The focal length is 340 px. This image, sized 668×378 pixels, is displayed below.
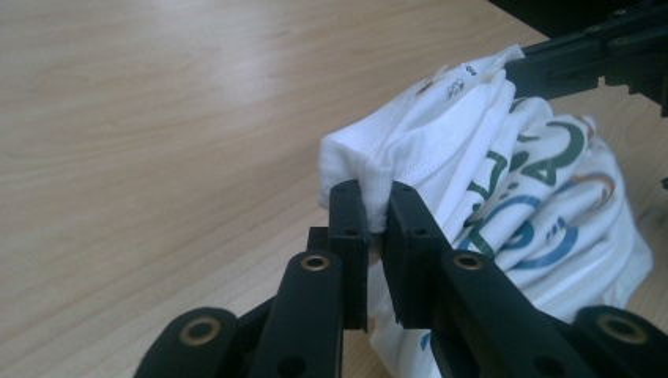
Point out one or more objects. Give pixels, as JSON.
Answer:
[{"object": "white fabric", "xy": [371, 169]}]

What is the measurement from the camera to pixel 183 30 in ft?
0.953

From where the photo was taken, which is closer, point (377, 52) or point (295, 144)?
point (295, 144)

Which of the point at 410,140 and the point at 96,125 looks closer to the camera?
the point at 410,140

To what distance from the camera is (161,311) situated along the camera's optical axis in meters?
0.158

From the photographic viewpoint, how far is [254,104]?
0.831ft

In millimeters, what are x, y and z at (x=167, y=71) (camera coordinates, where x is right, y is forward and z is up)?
(-125, 256, 89)

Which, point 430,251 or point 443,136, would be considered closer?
point 430,251

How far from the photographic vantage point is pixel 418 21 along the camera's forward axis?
0.391 meters

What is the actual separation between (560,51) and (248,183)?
0.595 ft

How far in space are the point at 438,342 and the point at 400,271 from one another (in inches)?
0.64

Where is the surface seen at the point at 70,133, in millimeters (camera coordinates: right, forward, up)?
(-161, 206, 34)

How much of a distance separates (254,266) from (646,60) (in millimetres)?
204

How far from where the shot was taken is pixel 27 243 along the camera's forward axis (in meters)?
0.164

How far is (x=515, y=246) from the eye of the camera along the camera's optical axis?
0.124 m

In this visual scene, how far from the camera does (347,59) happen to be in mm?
314

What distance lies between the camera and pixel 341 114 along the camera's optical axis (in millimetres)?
267

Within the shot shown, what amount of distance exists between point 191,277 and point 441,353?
13.8 cm
